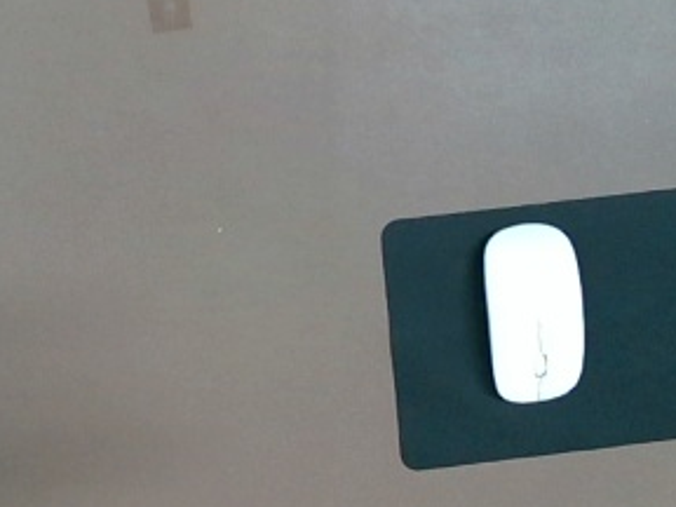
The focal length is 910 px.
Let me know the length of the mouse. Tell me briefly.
The true length of the mouse, not its pixel size, is 112 mm.

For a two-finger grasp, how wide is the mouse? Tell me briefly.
The mouse is approximately 57 mm in width.

